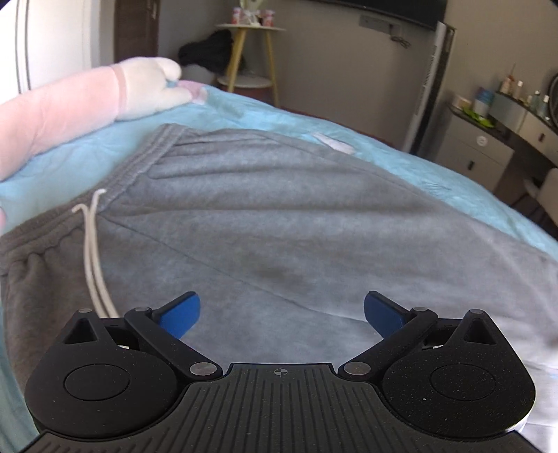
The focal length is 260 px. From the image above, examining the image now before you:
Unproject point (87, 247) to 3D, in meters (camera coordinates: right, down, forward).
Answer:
(-0.174, 0.013, 0.191)

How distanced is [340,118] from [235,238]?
1.657m

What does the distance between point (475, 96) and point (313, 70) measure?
3.492ft

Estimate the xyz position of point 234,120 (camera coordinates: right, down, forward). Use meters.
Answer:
(-0.083, -0.206, 0.445)

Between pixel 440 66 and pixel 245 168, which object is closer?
pixel 245 168

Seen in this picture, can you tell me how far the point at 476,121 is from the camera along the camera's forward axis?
96.3 centimetres

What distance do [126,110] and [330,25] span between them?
1512mm

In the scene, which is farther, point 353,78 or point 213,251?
point 353,78

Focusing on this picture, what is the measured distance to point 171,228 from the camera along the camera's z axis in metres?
0.221

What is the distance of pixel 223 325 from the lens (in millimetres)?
174

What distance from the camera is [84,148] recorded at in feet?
1.145

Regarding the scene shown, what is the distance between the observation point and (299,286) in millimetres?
199

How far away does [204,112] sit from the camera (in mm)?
471

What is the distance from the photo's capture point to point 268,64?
1.576 metres

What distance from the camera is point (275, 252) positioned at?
21.9 centimetres

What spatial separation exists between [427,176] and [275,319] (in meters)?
0.373

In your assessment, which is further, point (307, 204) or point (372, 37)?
point (372, 37)
